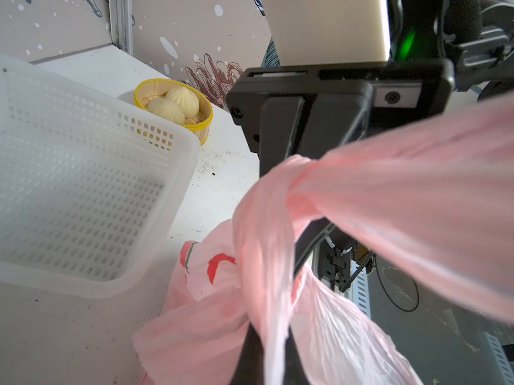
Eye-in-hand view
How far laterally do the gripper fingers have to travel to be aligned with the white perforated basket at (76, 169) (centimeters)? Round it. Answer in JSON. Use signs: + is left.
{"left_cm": 31}
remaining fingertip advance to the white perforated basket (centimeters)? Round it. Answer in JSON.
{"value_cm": 27}
